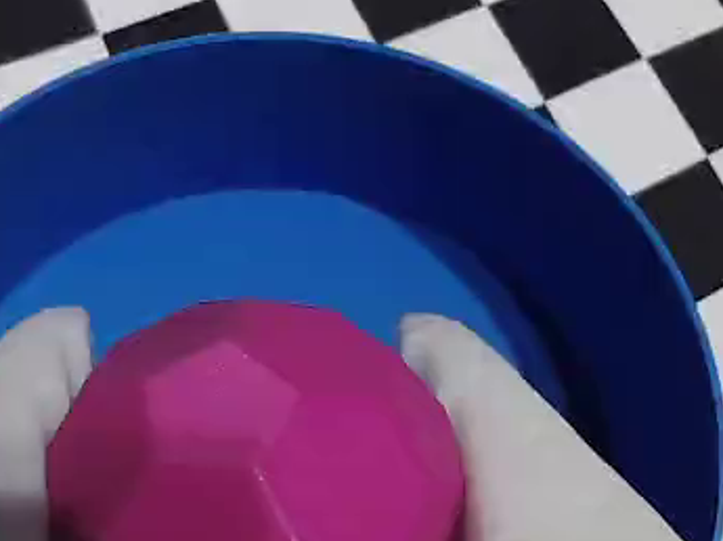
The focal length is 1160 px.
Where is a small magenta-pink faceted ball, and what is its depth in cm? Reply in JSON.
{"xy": [256, 470], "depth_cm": 7.5}
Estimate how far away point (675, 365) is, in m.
0.12
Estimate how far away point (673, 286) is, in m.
0.12
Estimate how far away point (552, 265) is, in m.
0.15
